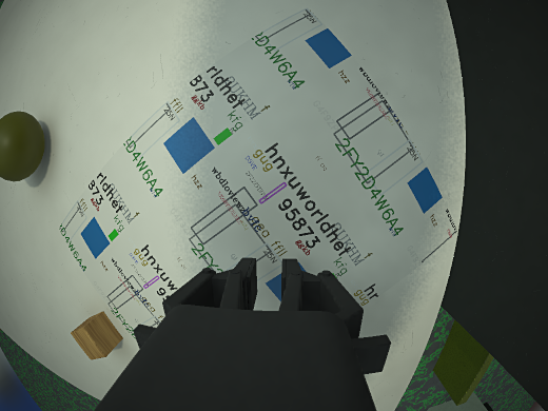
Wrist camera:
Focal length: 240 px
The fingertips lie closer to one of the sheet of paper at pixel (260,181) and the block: the sheet of paper.
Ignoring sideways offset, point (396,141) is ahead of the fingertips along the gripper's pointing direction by 2 cm.
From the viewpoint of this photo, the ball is 11 cm away.
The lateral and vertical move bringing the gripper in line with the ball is 21 cm to the left and 9 cm up.
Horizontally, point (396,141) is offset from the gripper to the right.
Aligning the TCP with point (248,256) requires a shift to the left.
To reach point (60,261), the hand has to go left.
